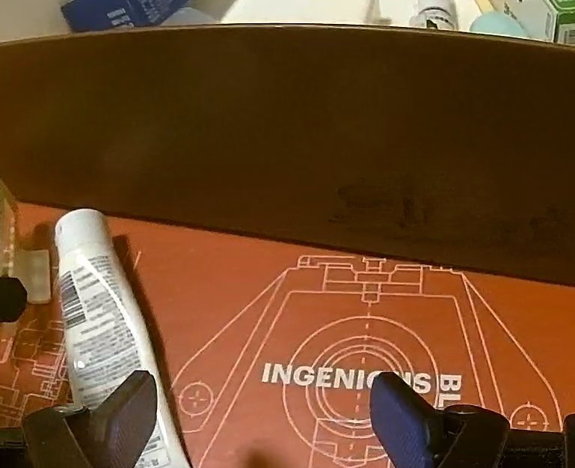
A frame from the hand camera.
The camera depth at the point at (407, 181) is 8 inches.
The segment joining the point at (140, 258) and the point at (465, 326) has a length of 6 inches.
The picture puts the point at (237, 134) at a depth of 8 inches.
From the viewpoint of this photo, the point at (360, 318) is 9 inches away.
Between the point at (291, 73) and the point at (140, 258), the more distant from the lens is the point at (140, 258).
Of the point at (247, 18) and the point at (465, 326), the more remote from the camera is the point at (247, 18).
